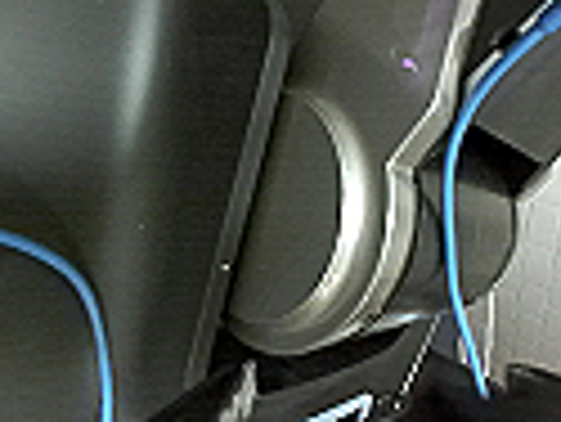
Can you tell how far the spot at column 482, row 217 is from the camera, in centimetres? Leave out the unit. 19.7
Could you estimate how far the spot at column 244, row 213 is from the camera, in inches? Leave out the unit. 6.7
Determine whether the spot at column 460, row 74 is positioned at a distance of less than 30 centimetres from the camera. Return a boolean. True
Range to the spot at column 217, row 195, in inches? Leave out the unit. 6.6
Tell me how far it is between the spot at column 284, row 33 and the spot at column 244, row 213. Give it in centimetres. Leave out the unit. 7.2
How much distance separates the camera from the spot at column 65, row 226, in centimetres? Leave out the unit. 15.8
